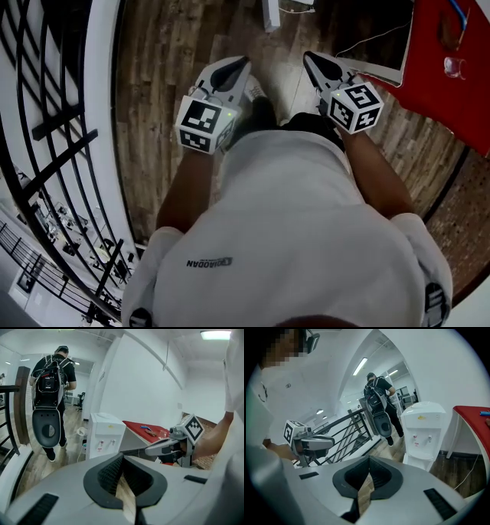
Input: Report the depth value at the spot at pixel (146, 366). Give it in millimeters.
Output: 916 millimetres
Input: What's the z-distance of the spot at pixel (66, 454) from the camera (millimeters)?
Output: 991 millimetres
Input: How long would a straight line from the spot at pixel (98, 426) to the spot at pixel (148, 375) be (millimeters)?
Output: 1228 millimetres
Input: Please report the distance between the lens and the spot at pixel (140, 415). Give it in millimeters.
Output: 1278 millimetres
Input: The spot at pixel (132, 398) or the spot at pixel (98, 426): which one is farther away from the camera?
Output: the spot at pixel (132, 398)
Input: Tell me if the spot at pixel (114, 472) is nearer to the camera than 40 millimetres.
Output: no
